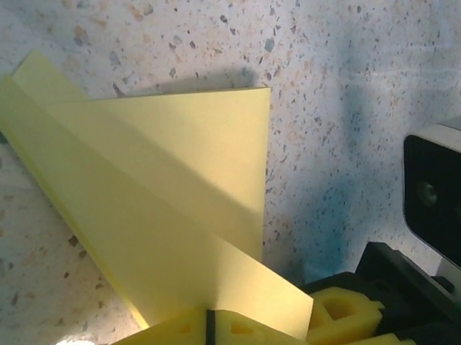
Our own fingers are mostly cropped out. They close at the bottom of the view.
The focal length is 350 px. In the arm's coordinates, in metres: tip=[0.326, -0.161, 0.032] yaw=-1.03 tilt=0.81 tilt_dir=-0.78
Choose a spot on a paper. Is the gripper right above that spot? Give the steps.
Paper: pixel (171, 183)
Spot straight below the gripper: (159, 295)
Offset right in the picture ≈ 0.003 m
Offset up in the picture ≈ 0.036 m
Picture right, in the arm's axes = (cos(yaw), sin(yaw)) = (cos(-1.03), sin(-1.03)) = (0.515, -0.857)
Picture up, in the arm's axes = (-sin(yaw), cos(yaw)) = (0.857, 0.515)
Move = offset right * picture right + offset up * picture up = 0.003 * (0.515, -0.857) + 0.036 * (0.857, 0.515) = (0.032, 0.016) m
New position = tip + move = (0.326, -0.161) + (0.032, 0.016) = (0.358, -0.145) m
Length of the move = sqrt(0.032^2 + 0.016^2) = 0.036 m
Lined up (within 0.02 m)? 0.036 >= 0.02, so no
